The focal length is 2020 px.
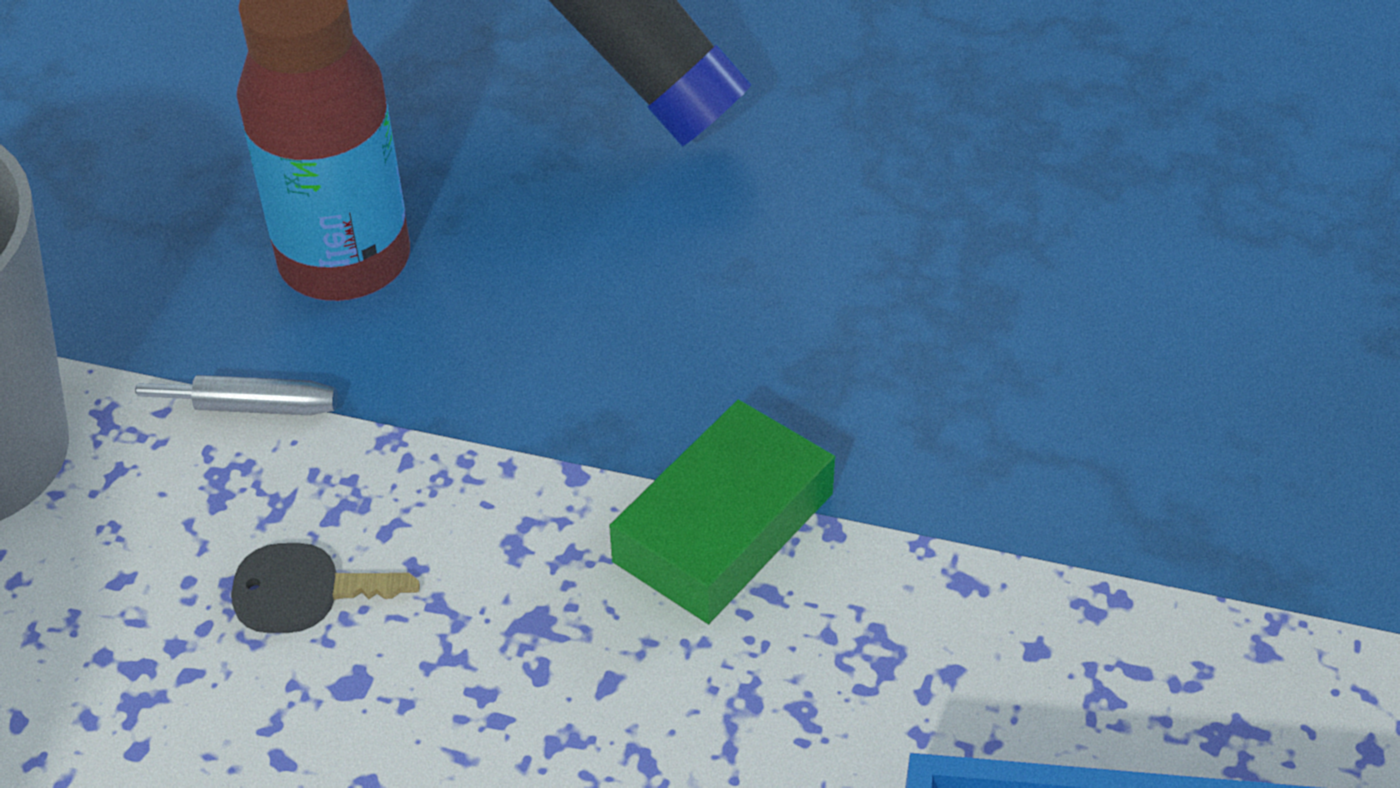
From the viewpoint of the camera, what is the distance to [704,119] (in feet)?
2.090

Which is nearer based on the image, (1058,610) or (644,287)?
(1058,610)

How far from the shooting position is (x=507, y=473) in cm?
57.7

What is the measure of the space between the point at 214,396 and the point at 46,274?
0.088m

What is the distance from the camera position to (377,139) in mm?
589

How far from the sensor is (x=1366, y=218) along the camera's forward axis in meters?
0.642

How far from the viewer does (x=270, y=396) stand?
1.919 ft

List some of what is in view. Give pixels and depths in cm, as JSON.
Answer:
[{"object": "bottle", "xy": [321, 149], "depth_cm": 57.7}, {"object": "key", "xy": [302, 587], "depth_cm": 54.7}]

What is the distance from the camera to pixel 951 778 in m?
0.472

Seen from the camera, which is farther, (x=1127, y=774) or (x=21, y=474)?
(x=21, y=474)

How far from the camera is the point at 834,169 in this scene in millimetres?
660

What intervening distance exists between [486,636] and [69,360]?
0.546 ft

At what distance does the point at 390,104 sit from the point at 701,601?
0.780ft

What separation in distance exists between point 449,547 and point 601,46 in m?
0.176

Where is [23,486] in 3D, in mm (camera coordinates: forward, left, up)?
(564, 189, -26)

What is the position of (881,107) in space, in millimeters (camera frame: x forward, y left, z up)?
(680, -61, 97)

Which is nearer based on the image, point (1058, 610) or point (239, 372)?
point (1058, 610)

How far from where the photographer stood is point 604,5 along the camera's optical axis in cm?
62.9
